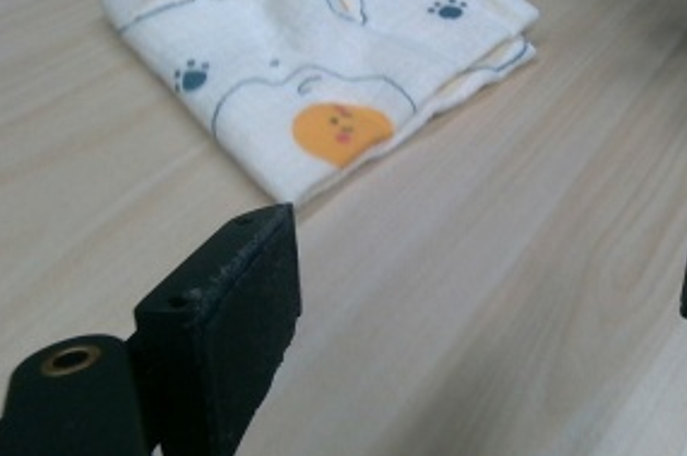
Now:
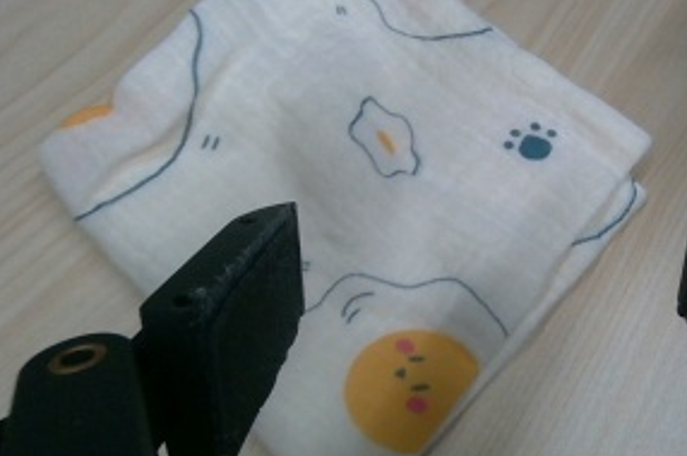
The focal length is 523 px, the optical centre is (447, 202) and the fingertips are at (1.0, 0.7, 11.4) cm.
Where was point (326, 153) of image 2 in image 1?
out of view
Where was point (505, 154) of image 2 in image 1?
[428, 15]
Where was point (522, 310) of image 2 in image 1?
[429, 97]
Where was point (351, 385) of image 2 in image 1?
[298, 124]
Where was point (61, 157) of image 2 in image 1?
out of view
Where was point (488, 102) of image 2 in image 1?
out of view
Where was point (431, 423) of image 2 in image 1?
[352, 149]
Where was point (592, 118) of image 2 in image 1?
out of view
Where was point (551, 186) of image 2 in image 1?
[460, 33]
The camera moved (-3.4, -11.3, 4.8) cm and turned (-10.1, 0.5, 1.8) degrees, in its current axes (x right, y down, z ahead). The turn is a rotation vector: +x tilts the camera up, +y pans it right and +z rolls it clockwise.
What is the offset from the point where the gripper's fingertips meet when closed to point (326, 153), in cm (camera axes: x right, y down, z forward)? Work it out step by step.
In image 1: out of view, so can't triangulate
Estimated depth ≈ 16.5 cm
Right of the camera = (x - centre x) * depth / focal length = (326 - 447) * 16.5 / 523 = -3.8 cm
Down from the camera = (y - centre y) * depth / focal length = (153 - 202) * 16.5 / 523 = -1.5 cm
From the fingertips = (right, down, depth) - fingertips = (-3.8, -1.5, 16.5) - (1.0, 0.7, 11.4) = (-4.8, -2.2, 5.1) cm
Between the fingers? no
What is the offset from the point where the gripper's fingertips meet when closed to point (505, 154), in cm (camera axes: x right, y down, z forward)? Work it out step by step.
In image 1: (428, 15)
Lens distortion: small
Without the rotation = (428, 15) rotated by (10.1, -0.5, -1.8) degrees = (414, -96)
Disparity in y = -96 - 154 = -250 px
Pixels from centre = -96 - 202 = -298 px
Depth = (focal length * move down - pixels from centre * move ahead) / disparity = (523 * (-11.3) - (-298) * 4.8) / (-250) = (-5909.9 - (-1430.4)) / (-250) = -4479.5 / (-250) = 17.9 cm
Right of the camera = (x - centre x) * depth / focal length = (505 - 447) * 17.9 / 523 = 2.0 cm
Down from the camera = (y - centre y) * depth / focal length = (154 - 202) * 17.9 / 523 = -1.6 cm
From the fingertips = (right, down, depth) - fingertips = (2.0, -1.6, 17.9) - (1.0, 0.7, 11.4) = (1.0, -2.3, 6.5) cm
Between the fingers? no
